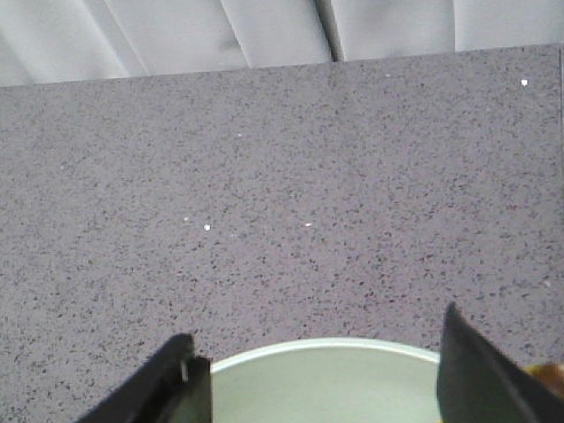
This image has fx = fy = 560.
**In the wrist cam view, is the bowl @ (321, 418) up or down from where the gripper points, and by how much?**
2.8 inches down.

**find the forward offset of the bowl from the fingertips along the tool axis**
2.7 inches.

